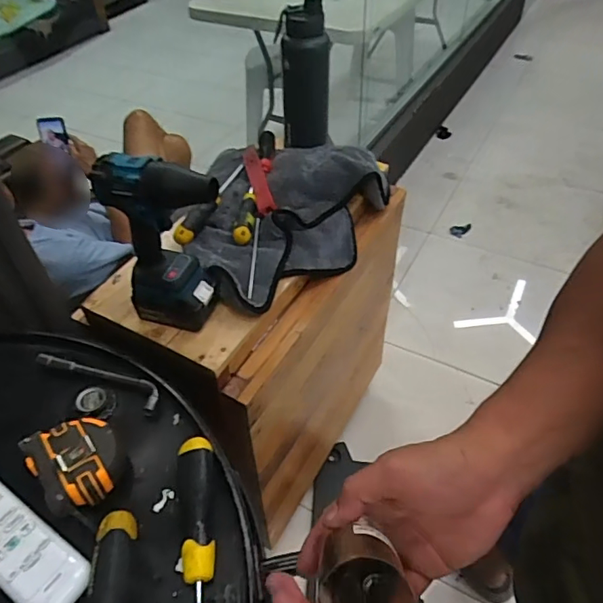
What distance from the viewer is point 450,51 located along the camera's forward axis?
8.313 ft

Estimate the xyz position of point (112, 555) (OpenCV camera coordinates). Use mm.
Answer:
(-141, 190, 379)

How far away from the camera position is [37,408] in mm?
508

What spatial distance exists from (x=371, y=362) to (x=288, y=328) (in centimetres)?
58.8

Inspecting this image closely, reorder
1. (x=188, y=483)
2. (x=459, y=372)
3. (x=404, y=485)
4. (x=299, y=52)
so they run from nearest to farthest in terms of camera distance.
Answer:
1. (x=404, y=485)
2. (x=188, y=483)
3. (x=299, y=52)
4. (x=459, y=372)

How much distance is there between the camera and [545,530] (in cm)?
49.2

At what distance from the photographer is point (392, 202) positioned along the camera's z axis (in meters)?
1.039

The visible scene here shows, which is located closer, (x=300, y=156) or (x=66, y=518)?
(x=66, y=518)

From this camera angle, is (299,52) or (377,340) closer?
(299,52)

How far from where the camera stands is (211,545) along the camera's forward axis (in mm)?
392

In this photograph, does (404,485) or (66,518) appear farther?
(66,518)

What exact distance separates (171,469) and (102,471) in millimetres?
61

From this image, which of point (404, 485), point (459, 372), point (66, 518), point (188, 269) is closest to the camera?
point (404, 485)

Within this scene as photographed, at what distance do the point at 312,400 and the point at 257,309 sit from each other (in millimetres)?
349

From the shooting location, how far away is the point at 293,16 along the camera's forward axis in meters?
0.864

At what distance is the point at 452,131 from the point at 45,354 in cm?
242.8

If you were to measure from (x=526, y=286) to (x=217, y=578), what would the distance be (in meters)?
1.611

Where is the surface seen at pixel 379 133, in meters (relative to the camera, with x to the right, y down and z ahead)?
(0.315, -0.678, 2.046)

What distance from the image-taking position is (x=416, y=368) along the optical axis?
1.606 m

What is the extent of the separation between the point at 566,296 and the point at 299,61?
0.704m

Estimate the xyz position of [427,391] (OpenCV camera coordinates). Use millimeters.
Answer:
(384, 275, 1542)

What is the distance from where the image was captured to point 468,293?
5.972 feet

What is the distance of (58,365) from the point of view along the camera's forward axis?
532 millimetres
